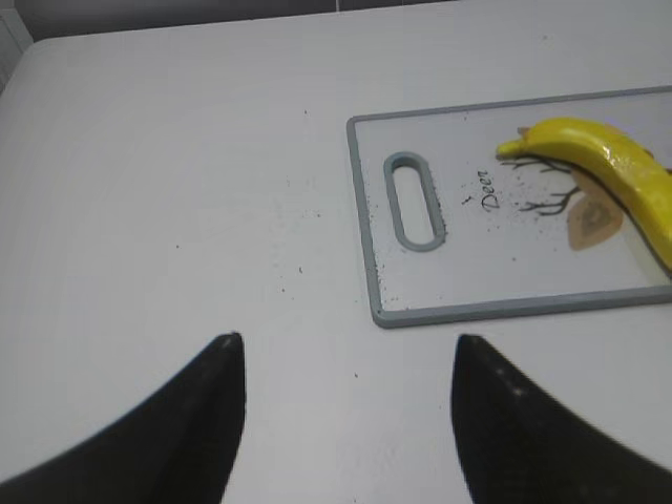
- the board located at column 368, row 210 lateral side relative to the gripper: right
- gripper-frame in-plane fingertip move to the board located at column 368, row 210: 0.02 m right, 0.06 m down
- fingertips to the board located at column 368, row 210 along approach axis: 0.32 m
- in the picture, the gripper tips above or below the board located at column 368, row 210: below
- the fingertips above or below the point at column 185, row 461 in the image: above
